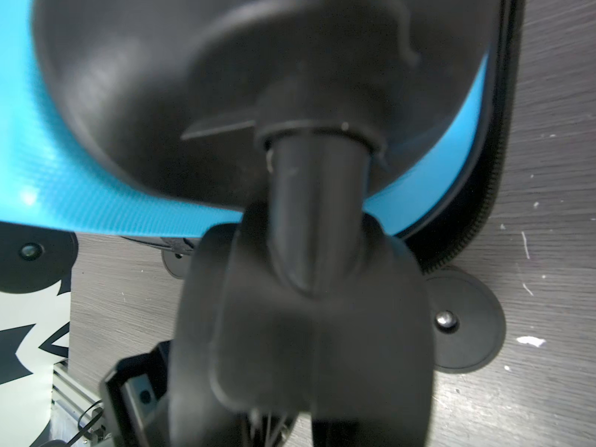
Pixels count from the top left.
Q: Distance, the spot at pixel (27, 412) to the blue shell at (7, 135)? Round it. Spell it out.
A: Seventy-eight centimetres.
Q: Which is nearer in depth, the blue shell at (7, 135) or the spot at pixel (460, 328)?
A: The blue shell at (7, 135).
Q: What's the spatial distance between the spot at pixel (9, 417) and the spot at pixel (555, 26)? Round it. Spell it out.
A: Ninety-four centimetres.
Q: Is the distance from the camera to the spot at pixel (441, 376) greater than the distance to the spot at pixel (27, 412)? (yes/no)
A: No.
